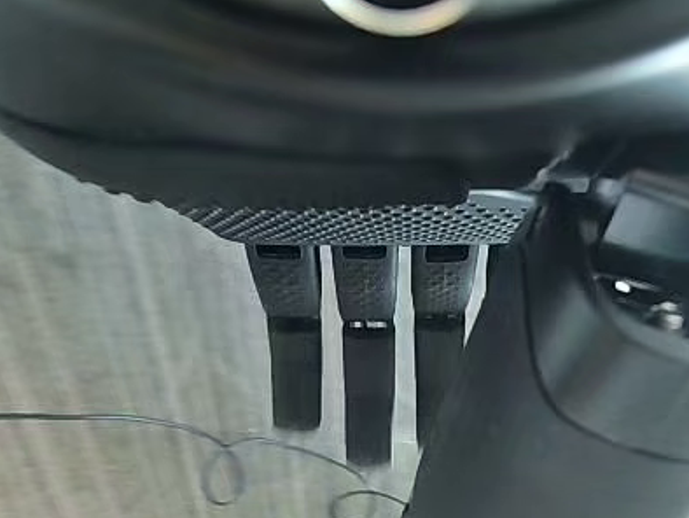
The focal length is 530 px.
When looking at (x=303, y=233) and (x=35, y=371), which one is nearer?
(x=303, y=233)

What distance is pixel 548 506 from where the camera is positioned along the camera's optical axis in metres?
0.065

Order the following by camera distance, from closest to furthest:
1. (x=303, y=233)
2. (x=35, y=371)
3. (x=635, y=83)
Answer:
(x=635, y=83) → (x=303, y=233) → (x=35, y=371)

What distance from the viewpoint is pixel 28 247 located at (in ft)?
2.183

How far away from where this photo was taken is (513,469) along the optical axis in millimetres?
66

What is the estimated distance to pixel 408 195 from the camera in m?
0.068

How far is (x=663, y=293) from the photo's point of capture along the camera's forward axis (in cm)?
5.9

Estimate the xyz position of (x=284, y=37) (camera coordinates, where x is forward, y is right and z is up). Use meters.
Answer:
(0.055, -0.005, 0.020)

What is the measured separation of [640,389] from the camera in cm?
5.5

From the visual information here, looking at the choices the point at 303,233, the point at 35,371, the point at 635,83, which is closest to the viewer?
the point at 635,83

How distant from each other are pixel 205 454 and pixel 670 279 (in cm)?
93.8

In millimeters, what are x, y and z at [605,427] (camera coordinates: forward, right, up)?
(58, 31, -20)

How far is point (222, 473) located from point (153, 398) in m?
0.221

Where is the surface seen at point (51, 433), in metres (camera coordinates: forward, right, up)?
(0.753, -0.396, -0.239)

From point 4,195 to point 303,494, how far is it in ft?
2.436

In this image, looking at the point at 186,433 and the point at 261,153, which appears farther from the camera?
the point at 186,433

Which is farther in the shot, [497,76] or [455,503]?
[455,503]

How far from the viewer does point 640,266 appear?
5.8 cm

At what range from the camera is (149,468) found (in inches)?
33.47

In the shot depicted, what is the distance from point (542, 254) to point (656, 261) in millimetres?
13

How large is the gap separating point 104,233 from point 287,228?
660mm

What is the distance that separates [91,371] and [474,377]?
2.555ft

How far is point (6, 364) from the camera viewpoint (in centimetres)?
69.6
